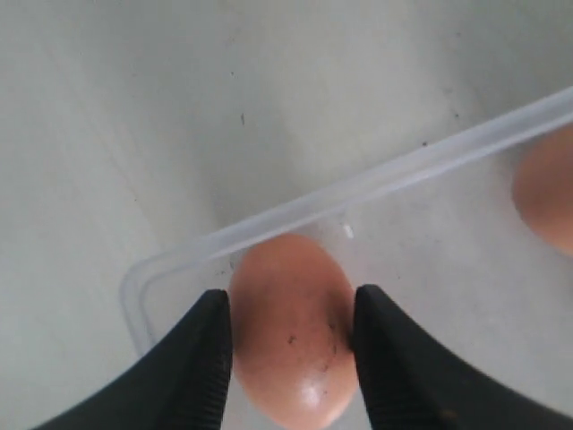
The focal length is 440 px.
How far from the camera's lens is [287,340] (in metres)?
0.115

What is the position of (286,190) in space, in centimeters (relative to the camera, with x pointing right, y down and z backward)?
(0.1, -0.3, -16.6)

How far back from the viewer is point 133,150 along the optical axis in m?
0.179

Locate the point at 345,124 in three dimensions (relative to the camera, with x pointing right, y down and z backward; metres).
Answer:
(0.022, -0.027, -0.160)

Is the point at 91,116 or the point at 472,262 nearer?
the point at 472,262

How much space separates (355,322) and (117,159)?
0.119 meters

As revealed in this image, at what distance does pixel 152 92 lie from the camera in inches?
6.91

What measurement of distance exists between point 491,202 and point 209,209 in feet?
0.337

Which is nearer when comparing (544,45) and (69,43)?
(544,45)

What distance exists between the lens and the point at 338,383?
0.381ft

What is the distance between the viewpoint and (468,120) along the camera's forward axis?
0.494ft

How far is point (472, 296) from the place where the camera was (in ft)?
0.506

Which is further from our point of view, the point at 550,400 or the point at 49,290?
the point at 49,290

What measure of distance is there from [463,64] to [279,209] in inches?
3.18

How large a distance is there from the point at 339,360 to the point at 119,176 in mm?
116

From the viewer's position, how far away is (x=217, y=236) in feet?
0.570

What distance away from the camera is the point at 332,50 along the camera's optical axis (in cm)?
15.9

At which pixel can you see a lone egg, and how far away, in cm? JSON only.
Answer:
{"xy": [291, 359], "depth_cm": 11.4}
